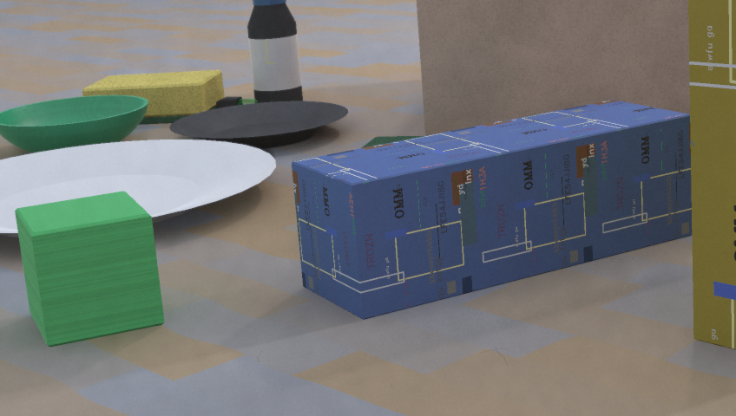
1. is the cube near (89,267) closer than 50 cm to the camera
no
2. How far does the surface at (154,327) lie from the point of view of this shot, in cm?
From where the picture was taken, the surface at (154,327) is about 66.2 cm away.
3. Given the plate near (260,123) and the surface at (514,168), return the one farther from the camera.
Measured from the camera, the farther of the plate near (260,123) and the surface at (514,168) is the plate near (260,123).
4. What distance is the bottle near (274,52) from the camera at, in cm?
The estimated depth of the bottle near (274,52) from the camera is 120.3 cm.
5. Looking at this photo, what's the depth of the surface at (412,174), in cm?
From where the picture was taken, the surface at (412,174) is about 64.6 cm away.
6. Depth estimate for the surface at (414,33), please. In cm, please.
The surface at (414,33) lies at roughly 162.2 cm from the camera.
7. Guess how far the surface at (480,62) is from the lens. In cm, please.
The image puts the surface at (480,62) at a depth of 89.7 cm.
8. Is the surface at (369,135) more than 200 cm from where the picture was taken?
no
